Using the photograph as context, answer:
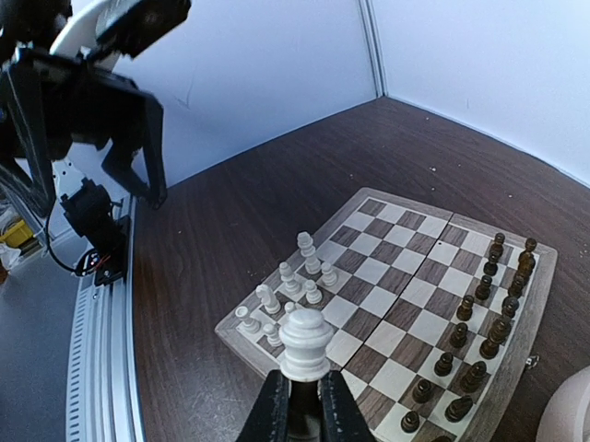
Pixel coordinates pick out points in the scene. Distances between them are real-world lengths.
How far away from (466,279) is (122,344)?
437mm

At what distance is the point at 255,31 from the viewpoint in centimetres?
63.6

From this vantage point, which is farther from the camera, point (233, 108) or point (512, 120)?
point (233, 108)

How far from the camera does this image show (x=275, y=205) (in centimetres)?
51.7

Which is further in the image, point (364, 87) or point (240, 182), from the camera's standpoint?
point (364, 87)

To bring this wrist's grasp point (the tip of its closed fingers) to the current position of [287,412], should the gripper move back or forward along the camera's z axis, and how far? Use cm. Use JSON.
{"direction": "back", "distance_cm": 2.3}

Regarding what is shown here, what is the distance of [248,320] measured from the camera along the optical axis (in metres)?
0.30

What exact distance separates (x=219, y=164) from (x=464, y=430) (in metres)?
0.67

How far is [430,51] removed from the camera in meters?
0.60

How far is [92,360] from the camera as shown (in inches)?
13.41

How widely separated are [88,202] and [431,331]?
0.53 metres

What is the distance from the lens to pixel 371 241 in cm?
36.6

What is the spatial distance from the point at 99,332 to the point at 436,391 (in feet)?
1.46

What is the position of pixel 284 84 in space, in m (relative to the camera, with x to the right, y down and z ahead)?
(-0.037, -0.333, 0.728)

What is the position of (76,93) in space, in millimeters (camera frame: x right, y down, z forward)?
(-139, -78, 150)

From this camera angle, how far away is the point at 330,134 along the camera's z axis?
2.222 ft

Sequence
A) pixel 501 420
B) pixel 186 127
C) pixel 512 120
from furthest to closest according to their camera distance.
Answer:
pixel 186 127
pixel 512 120
pixel 501 420

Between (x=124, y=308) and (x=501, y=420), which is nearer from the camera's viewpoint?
(x=501, y=420)

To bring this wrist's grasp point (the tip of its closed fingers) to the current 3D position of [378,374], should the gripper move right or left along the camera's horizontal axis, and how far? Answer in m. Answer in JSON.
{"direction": "right", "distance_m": 0.066}

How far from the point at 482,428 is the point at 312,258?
0.797 feet

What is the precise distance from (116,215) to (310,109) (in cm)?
55.6

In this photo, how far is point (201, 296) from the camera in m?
0.40

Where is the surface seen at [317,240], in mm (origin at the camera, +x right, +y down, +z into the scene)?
(23, 28, 392)

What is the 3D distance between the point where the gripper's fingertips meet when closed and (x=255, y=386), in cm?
22.9

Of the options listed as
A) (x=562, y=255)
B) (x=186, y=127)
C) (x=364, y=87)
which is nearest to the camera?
(x=562, y=255)

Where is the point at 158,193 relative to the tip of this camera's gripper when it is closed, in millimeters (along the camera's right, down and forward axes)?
(-94, -71, 97)

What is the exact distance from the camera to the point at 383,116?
27.33 inches
